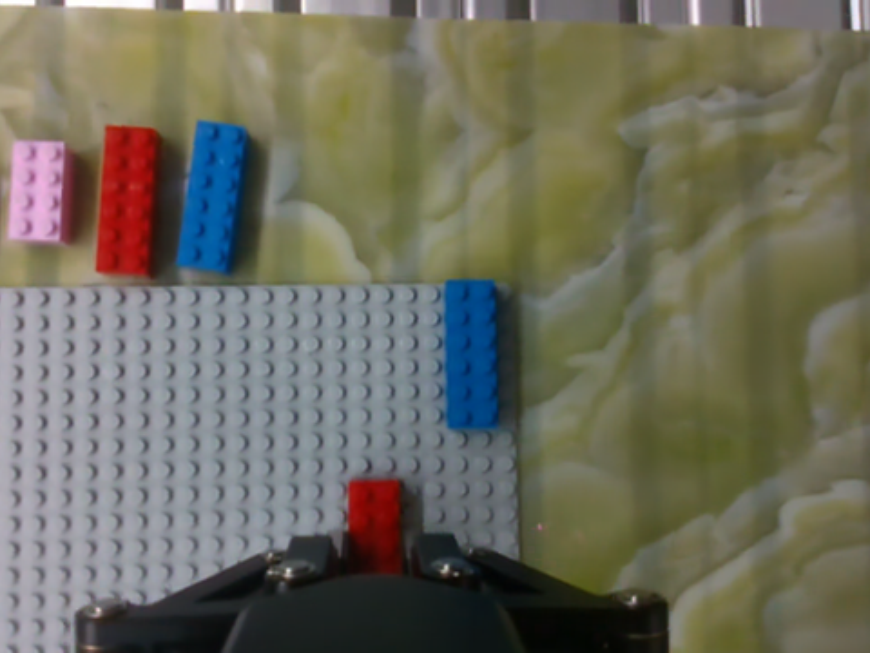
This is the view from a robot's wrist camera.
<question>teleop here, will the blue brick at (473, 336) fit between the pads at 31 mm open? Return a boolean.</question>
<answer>true</answer>
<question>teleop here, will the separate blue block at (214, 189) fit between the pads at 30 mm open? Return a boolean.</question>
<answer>true</answer>
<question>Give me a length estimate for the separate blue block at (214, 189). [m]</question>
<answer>The actual length of the separate blue block at (214, 189) is close to 0.048 m.</answer>
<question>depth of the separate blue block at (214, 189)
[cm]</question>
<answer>The estimated depth of the separate blue block at (214, 189) from the camera is 26.4 cm.</answer>
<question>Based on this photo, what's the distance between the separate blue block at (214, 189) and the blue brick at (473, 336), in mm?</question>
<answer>The direct distance between the separate blue block at (214, 189) and the blue brick at (473, 336) works out to 96 mm.</answer>
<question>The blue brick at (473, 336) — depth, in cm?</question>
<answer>Measured from the camera, the blue brick at (473, 336) is 26.3 cm away.</answer>
